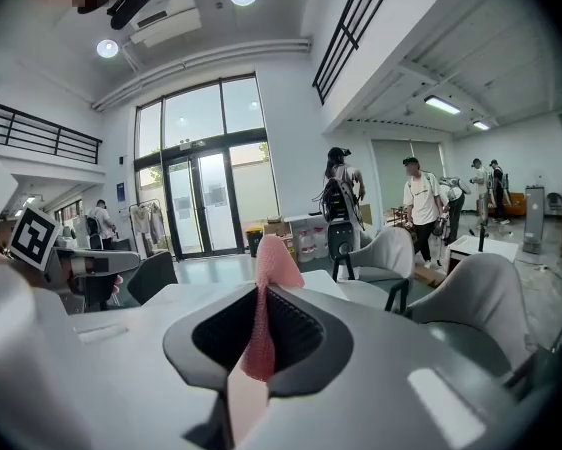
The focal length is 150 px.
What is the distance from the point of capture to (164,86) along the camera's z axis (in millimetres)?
2126

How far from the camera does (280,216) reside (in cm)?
272.4

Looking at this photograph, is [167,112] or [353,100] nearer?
[353,100]

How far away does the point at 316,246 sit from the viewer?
2434mm

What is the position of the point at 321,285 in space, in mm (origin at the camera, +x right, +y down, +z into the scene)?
(133, 198, 480)

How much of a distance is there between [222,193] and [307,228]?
187.2cm

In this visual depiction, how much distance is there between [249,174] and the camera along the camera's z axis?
3.005m

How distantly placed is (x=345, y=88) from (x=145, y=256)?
17.258 ft

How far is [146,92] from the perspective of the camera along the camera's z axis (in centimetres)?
204.6

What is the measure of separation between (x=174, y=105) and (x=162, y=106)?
355 mm

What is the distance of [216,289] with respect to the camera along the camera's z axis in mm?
531

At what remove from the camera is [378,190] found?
2987 millimetres

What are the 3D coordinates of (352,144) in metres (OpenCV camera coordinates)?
(1.532, -1.645, 2.799)

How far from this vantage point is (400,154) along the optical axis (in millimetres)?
3000

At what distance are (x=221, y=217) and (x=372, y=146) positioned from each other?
144.16 inches

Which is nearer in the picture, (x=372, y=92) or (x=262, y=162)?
(x=372, y=92)
